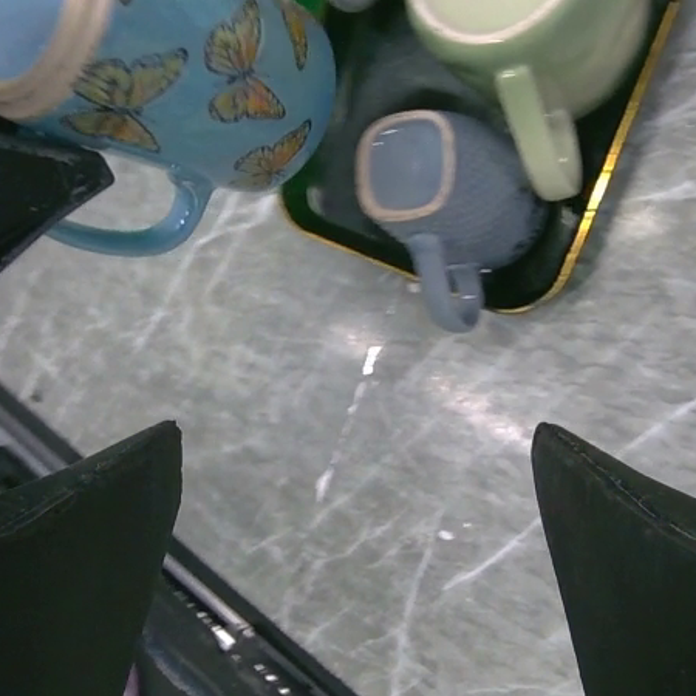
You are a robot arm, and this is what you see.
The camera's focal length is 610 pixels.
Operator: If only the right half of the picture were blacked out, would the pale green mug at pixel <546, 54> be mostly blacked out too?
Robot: Yes
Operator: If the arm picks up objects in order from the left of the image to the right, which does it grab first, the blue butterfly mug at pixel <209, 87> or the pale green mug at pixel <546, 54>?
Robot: The blue butterfly mug
